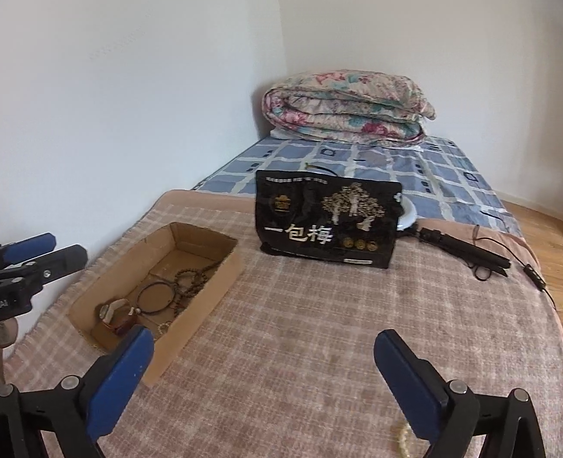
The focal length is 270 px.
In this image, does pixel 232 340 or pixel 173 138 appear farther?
pixel 173 138

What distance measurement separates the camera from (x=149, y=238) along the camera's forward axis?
437 millimetres

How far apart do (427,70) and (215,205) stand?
4.595ft

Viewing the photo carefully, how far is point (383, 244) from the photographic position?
0.404 m

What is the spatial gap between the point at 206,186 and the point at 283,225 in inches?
17.31

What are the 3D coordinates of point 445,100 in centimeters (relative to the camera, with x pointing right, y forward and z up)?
(95.7, 119.8, 75.4)

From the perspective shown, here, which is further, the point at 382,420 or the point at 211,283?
the point at 211,283

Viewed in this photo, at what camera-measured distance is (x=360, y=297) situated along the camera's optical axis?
381mm

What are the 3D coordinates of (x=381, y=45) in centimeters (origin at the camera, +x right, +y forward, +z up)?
(57.5, 116.1, 103.3)

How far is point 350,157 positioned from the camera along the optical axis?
0.937 metres

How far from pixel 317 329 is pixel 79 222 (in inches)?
19.80

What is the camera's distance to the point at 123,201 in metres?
0.553

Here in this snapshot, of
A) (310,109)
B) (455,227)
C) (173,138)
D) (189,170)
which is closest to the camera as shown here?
(455,227)

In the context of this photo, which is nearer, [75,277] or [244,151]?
[75,277]

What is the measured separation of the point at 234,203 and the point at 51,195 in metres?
0.424

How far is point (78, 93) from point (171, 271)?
1.379ft

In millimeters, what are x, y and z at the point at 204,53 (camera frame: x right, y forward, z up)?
(-240, 721, 593)

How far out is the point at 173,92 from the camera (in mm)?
642

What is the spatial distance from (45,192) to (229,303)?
0.410m

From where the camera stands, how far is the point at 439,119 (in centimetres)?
127.4

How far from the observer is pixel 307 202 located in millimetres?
423

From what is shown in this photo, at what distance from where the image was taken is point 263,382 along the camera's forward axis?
0.907 ft

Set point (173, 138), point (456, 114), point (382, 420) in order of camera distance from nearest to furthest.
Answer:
point (382, 420) → point (173, 138) → point (456, 114)
